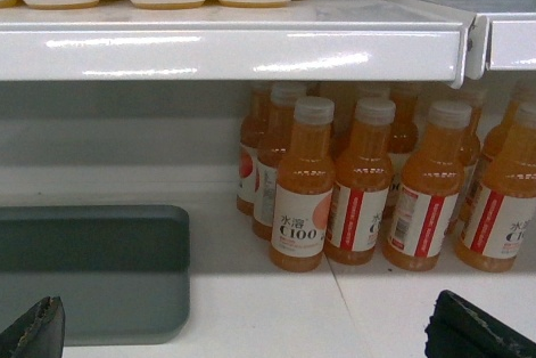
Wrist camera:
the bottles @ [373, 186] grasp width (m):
0.061
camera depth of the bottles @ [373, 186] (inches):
19.6
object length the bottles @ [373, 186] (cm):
19.5
